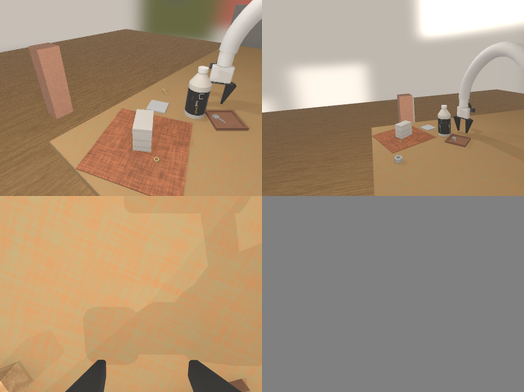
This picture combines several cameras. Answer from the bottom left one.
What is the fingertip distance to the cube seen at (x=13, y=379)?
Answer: about 3.3 inches
